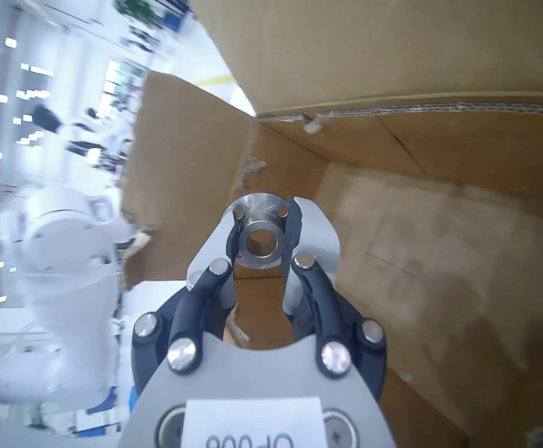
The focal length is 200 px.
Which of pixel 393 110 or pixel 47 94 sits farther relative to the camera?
pixel 47 94

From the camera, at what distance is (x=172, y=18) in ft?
13.748

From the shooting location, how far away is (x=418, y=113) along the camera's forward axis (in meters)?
0.109

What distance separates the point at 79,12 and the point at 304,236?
7.567m

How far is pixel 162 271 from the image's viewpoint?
251 millimetres

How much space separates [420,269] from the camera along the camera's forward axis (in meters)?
0.211

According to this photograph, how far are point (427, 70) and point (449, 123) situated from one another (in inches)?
1.33

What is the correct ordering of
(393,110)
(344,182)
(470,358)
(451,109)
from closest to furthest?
(451,109) → (393,110) → (470,358) → (344,182)

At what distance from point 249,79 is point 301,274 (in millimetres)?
195

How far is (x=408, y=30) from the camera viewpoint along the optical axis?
82 mm

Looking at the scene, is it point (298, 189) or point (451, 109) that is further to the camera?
point (298, 189)

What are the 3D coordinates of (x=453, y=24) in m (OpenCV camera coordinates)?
(0.075, -0.076, 0.068)

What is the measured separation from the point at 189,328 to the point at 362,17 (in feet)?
0.504

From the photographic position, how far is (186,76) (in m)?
3.450

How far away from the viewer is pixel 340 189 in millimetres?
305

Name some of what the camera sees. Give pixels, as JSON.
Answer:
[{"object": "round metal flange", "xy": [258, 243]}]

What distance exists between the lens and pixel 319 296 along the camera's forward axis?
73 mm

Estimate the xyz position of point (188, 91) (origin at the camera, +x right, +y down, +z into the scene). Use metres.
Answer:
(-0.074, -0.122, 0.195)
